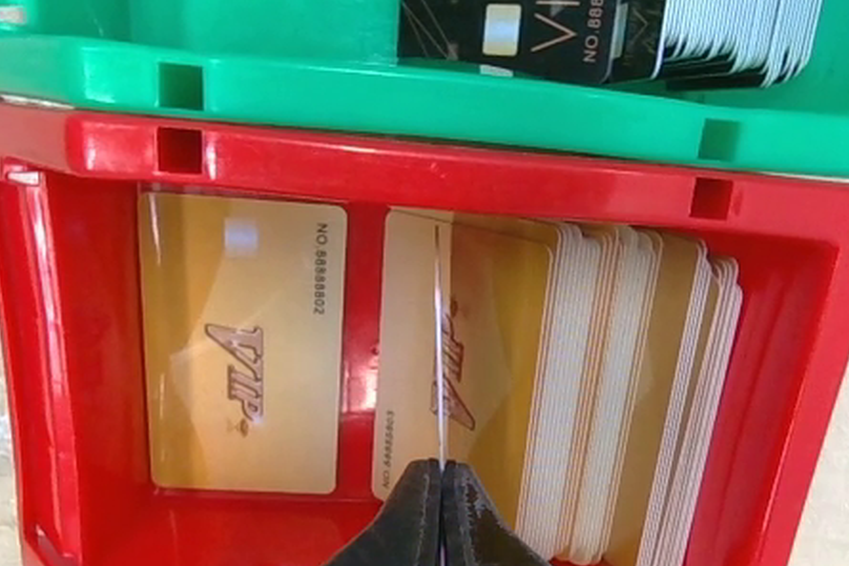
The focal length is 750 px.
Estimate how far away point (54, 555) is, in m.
0.182
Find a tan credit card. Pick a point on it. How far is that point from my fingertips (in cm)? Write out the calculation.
Where the fingertips would meet: pixel (442, 479), depth: about 14.9 cm
Tan credit card: pixel (241, 273), depth: about 20.1 cm
Ahead = object depth - fingertip depth = 20.1 - 14.9 = 5.2 cm
Right of the fingertips: about -5.5 cm
Down from the fingertips: about -4.9 cm
Straight-line distance = sqrt(ahead^2 + right^2 + down^2) = sqrt(5.2^2 + (-5.5)^2 + (-4.9)^2) = 9.0 cm
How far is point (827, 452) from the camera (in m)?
0.246
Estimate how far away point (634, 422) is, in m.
0.182
